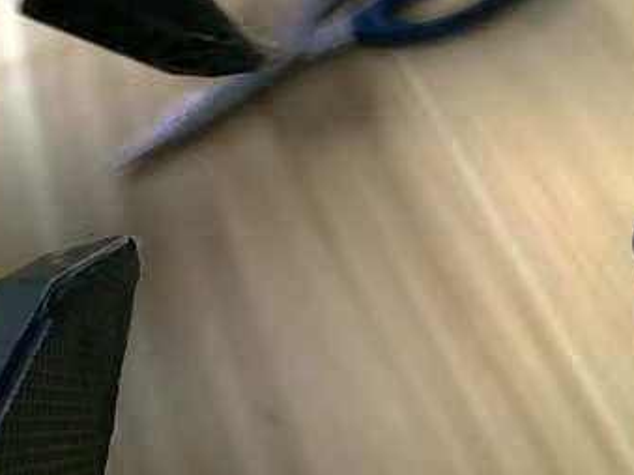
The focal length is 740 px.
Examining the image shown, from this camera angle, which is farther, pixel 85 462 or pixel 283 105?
pixel 283 105

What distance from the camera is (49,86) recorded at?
0.301m

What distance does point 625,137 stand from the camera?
235mm

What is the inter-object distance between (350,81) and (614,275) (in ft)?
0.375

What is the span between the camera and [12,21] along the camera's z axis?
32.4 centimetres

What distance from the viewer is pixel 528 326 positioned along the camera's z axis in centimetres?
21.5

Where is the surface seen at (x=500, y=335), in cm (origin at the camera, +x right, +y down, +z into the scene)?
(5.3, 2.8, 21.6)

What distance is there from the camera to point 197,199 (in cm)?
26.0

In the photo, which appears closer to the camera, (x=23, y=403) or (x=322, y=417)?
(x=23, y=403)

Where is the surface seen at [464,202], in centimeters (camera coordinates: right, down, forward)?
(4.8, -1.1, 23.7)

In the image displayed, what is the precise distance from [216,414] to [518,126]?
13.5 centimetres

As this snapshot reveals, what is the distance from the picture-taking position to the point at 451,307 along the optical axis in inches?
8.78

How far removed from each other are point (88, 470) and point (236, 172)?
18.6 cm

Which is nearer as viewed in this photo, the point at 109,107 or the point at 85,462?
the point at 85,462

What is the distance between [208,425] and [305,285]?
0.052m

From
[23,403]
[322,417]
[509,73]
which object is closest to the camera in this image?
[23,403]

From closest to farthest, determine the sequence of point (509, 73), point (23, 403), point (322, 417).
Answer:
point (23, 403), point (322, 417), point (509, 73)

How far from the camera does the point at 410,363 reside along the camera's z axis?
0.716ft

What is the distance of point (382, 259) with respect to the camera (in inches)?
9.25

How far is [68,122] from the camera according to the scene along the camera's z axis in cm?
29.0

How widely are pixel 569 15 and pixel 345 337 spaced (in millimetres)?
142

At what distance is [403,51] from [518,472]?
0.151 metres

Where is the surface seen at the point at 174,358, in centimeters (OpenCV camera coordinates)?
(-4.5, 3.8, 23.6)
